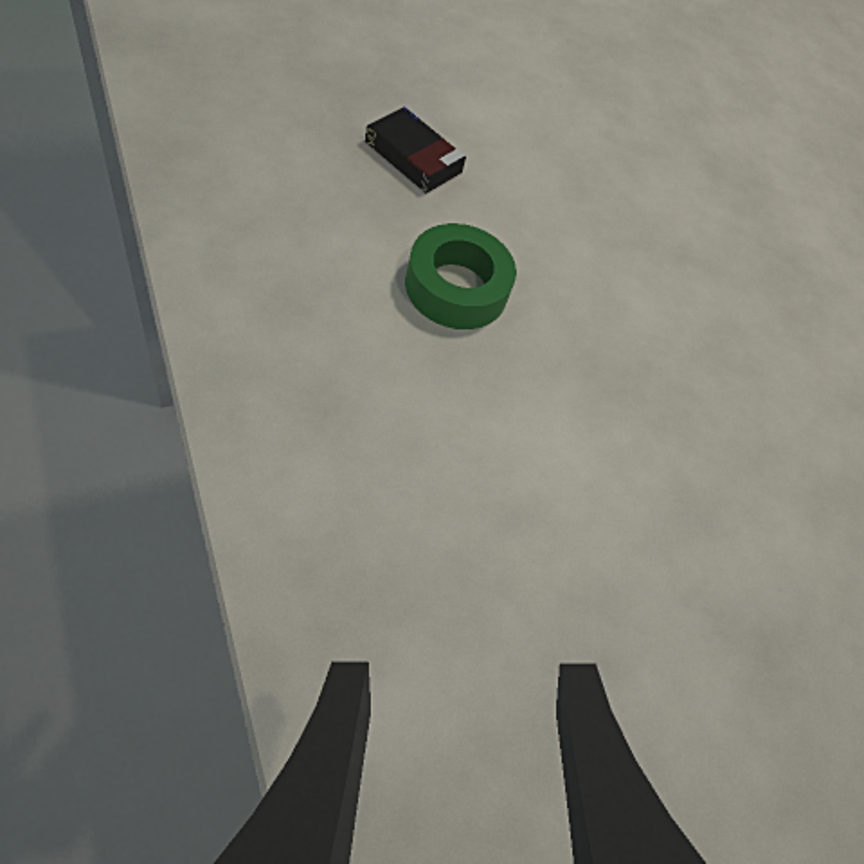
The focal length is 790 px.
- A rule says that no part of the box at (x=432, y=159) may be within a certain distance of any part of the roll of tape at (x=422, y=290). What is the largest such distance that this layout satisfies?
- 4.1 centimeters
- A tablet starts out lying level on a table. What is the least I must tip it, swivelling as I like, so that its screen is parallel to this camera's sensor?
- 32°
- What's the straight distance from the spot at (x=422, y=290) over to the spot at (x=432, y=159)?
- 9.9 centimeters
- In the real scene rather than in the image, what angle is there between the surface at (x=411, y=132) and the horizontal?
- 0°
